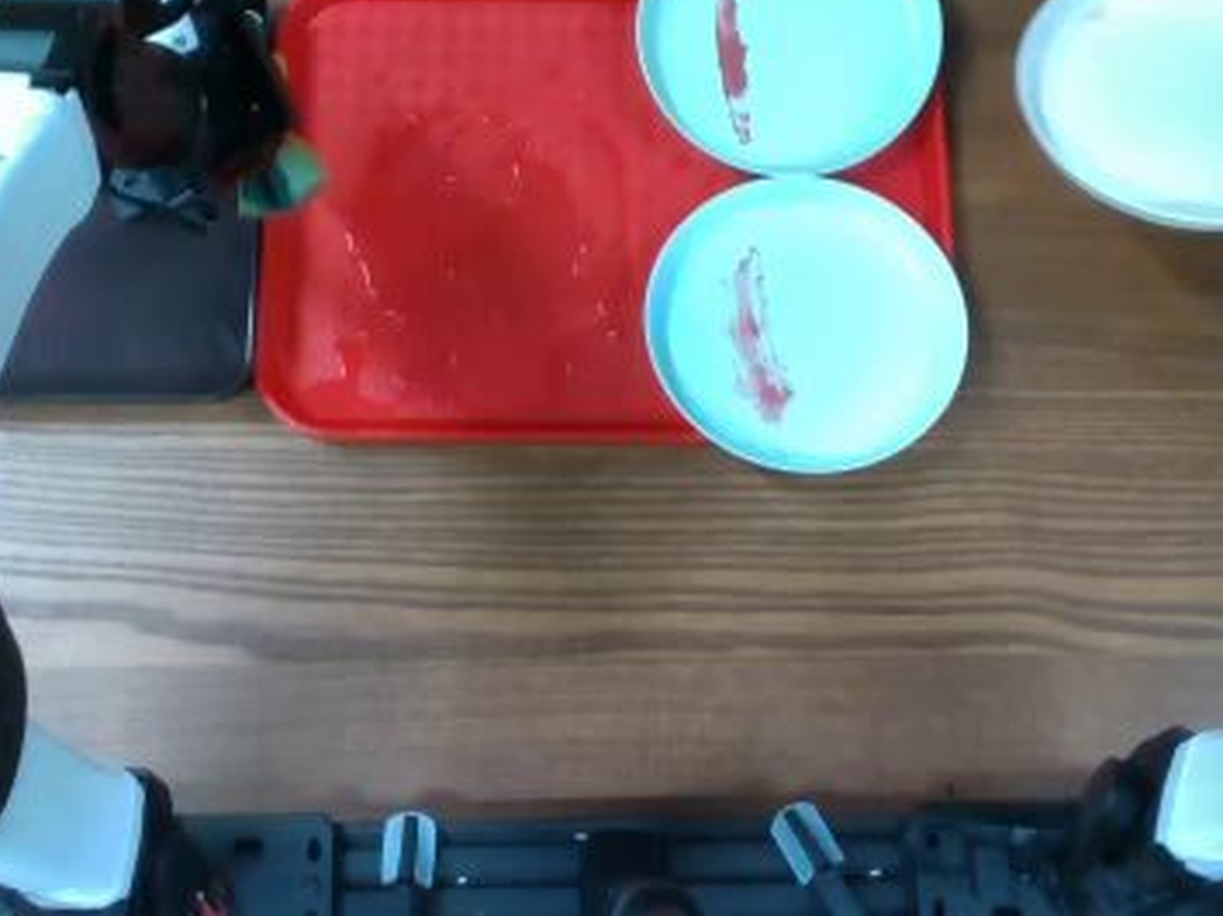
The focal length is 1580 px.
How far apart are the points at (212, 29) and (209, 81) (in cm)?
3.3
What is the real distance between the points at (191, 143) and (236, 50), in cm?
5.8
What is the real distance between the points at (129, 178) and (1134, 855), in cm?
55.5
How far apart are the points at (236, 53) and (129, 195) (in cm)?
8.7
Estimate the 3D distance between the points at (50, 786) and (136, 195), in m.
0.290
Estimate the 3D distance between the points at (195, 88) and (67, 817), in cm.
31.6
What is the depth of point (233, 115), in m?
0.753
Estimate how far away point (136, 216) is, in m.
0.765
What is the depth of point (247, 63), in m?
0.752
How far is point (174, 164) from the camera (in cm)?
72.7
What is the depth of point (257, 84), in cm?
75.1
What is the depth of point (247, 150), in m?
0.752
